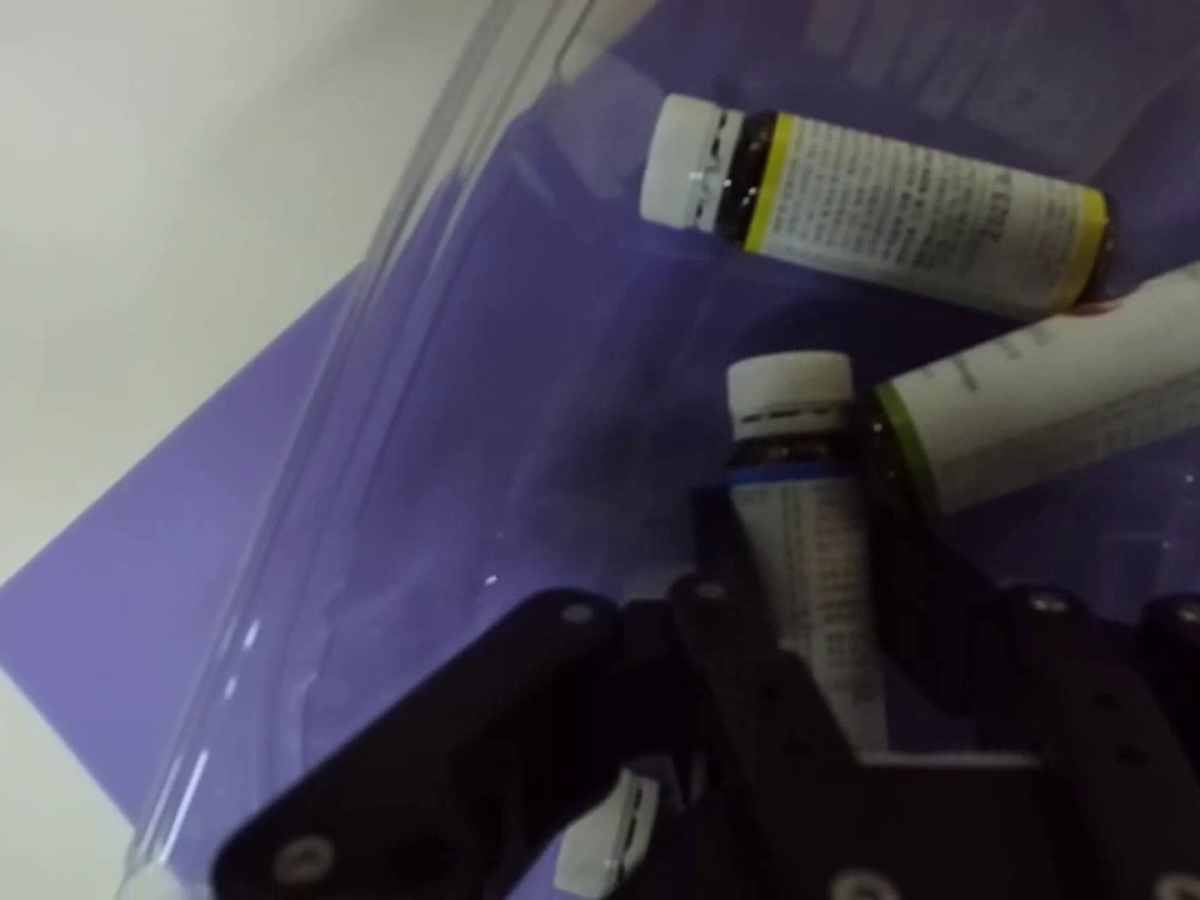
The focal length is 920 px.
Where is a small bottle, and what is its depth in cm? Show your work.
Pixel: (960, 229)
Edge pixels: (649, 154), (1104, 265)
Apparent size = sqrt((1104 - 649)^2 + (265 - 154)^2) = 468 px
True size ≈ 8.1 cm
Depth = focal length * true size / apparent size = 920 * 8.1 / 468 = 15.9 cm
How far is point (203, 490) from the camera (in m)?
0.183
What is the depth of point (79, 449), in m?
0.185
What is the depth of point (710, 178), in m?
0.157
